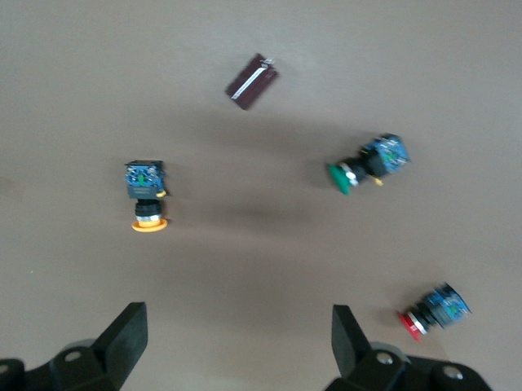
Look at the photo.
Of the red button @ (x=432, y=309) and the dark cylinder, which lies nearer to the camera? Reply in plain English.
Between the red button @ (x=432, y=309) and the dark cylinder, the one that comes first in depth is the dark cylinder.
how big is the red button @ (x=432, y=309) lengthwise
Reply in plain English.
At full length, the red button @ (x=432, y=309) measures close to 0.077 m.
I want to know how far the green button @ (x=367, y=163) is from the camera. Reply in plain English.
The distance between the lens and the green button @ (x=367, y=163) is 0.336 m.
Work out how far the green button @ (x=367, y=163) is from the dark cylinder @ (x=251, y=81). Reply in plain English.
The distance from the green button @ (x=367, y=163) to the dark cylinder is 0.147 m.
